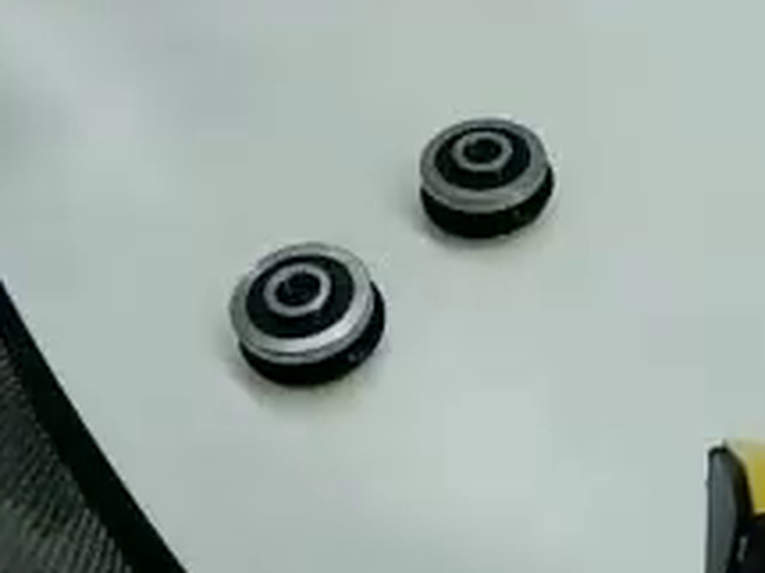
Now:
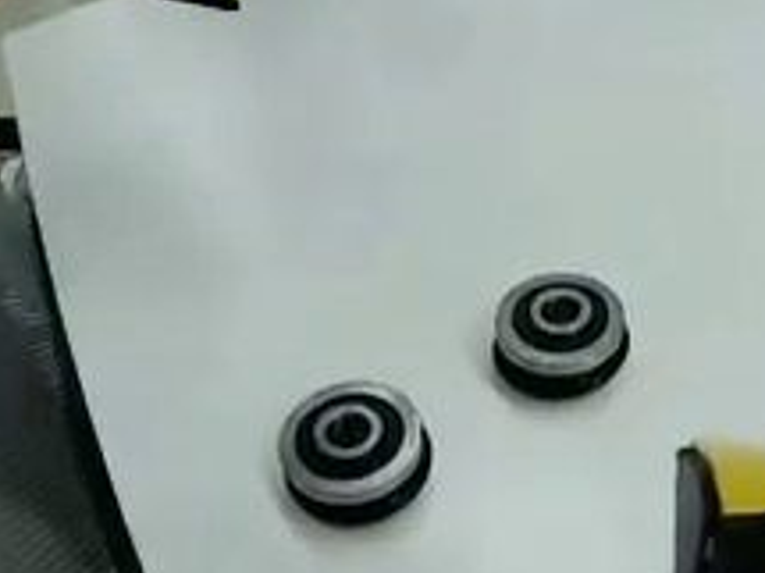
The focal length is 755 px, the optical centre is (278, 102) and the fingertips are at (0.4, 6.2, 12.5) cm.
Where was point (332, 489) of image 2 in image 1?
[288, 349]
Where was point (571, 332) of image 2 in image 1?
[494, 170]
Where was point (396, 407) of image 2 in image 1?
[343, 263]
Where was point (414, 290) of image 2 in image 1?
[330, 151]
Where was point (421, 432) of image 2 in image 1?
[370, 285]
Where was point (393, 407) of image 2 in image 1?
[339, 264]
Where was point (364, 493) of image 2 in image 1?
[320, 350]
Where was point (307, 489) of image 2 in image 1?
[263, 351]
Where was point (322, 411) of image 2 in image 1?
[269, 274]
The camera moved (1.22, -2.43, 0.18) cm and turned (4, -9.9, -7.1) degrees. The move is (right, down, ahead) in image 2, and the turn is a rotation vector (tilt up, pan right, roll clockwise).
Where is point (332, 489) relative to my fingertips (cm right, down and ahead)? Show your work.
In image 1: (288, 349)
Lens distortion: too large to triangulate
Depth by eye ≈ 18.6 cm
Right of the camera ≈ 1.5 cm
Down from the camera ≈ 10.5 cm
Offset = (right, down, depth) − fingertips = (1.5, 10.5, 18.6) − (0.4, 6.2, 12.5) = (1.1, 4.3, 6.1) cm
Between the fingers? no
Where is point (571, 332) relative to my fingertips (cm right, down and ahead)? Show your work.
In image 1: (494, 170)
Lens distortion: too large to triangulate
Depth by eye ≈ 20.9 cm
Right of the camera ≈ 8.9 cm
Down from the camera ≈ 7.0 cm
Offset = (right, down, depth) − fingertips = (8.9, 7.0, 20.9) − (0.4, 6.2, 12.5) = (8.5, 0.8, 8.4) cm
Between the fingers? no
